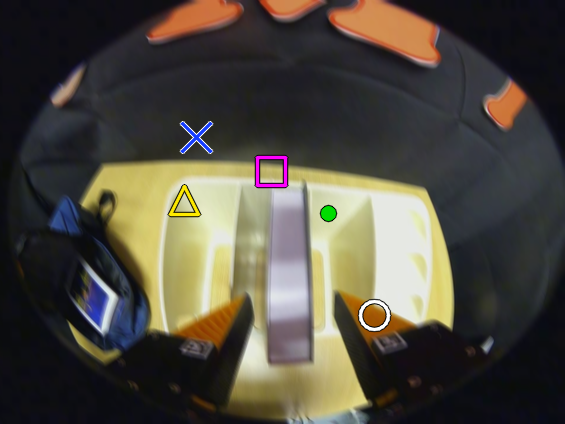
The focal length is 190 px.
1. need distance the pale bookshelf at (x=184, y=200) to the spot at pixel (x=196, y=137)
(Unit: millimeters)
198 mm
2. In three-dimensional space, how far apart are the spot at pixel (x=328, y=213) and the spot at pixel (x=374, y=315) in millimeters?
188 mm
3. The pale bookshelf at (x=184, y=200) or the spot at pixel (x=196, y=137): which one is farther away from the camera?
the spot at pixel (x=196, y=137)
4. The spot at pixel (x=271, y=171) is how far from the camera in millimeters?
433 mm
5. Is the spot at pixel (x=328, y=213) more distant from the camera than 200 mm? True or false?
true
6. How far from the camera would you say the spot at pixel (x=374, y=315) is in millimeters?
90 mm
